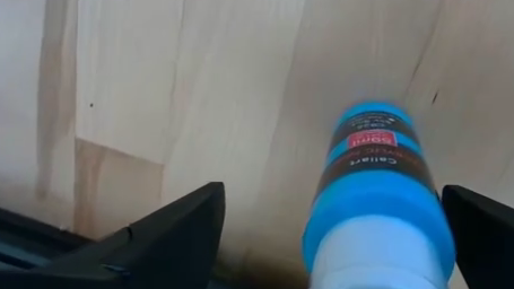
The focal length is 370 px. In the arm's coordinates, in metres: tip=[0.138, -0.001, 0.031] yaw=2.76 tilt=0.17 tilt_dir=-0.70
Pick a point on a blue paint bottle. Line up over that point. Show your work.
Blue paint bottle: at (377, 200)
Going straight down, the gripper lands at: (332, 199)
Offset right in the image: about 0.011 m
Offset up in the image: about 0.015 m
Image right, in the arm's axes = (cos(yaw), sin(yaw)) = (cos(2.76), sin(2.76)) = (-0.928, 0.372)
Image up, in the arm's axes = (-sin(yaw), cos(yaw)) = (-0.372, -0.928)
Move = offset right * image right + offset up * image up = 0.011 * (-0.928, 0.372) + 0.015 * (-0.372, -0.928) = (-0.016, -0.010) m
New position = tip + move = (0.138, -0.001) + (-0.016, -0.010) = (0.122, -0.011) m
Length of the move = sqrt((-0.016)^2 + (-0.010)^2) = 0.019 m
Lined up before the move (within 0.02 m)? 0.019 < 0.02, so yes
